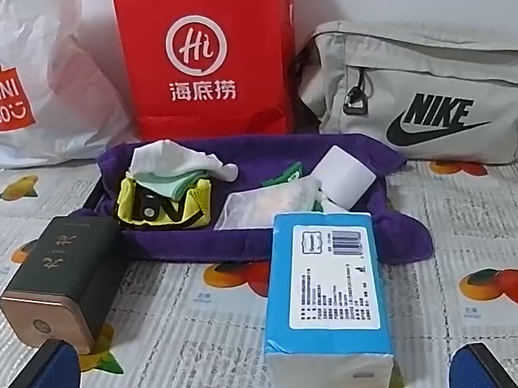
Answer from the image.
Q: Would a robot be mistaken if it reported that the blue tissue pack at <325, 296> appears right of the yellow-black pouch at <166, 206> in the camera image?
Options: yes | no
A: no
Q: Suppose a depth sensor's output is colored so far things are bright and near things are dark. Which of the yellow-black pouch at <166, 206> or the blue tissue pack at <325, 296> shows up darker?
Options: the blue tissue pack | the yellow-black pouch
A: the blue tissue pack
Q: Where, right or left, would the purple towel at <181, 243> be in a top-bottom flipped copy of the picture?
Options: right | left
A: left
Q: Passing an item from the spot of the yellow-black pouch at <166, 206> to the spot of the white roll at <347, 175>, which image direction does it move: right or left?
Options: right | left
A: right
Q: Should I tell someone to clear more table space for the blue tissue pack at <325, 296> than for the white roll at <347, 175>?
Options: yes | no
A: yes
